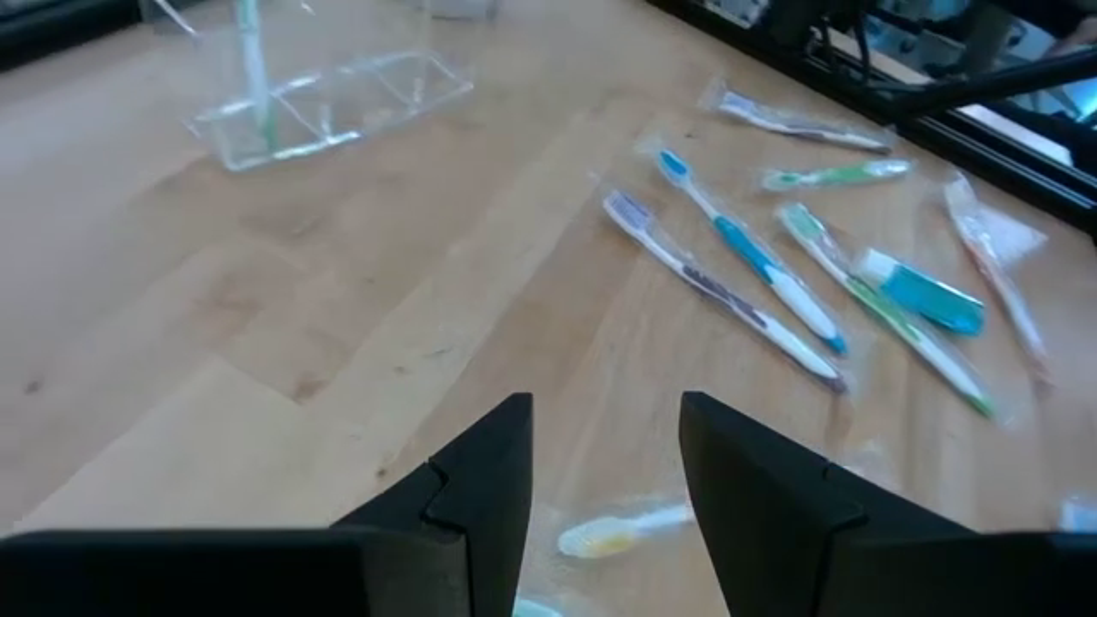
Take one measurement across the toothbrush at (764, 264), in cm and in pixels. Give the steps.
True size ≈ 18.2 cm
Edge pixels: (658, 153), (845, 349)
Size in the image = sqrt((845 - 658)^2 + (349 - 153)^2) = 271 px
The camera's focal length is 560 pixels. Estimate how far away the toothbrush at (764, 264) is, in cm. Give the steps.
Distance from the camera = focal length * true size / size in the image = 560 * 18.2 / 271 = 37.6 cm
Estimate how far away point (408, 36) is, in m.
0.42
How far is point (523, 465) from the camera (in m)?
0.09
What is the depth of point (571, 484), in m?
0.25
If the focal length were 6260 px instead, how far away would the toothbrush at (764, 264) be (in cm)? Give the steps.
Distance from the camera = focal length * true size / size in the image = 6260 * 18.2 / 271 = 420.4 cm
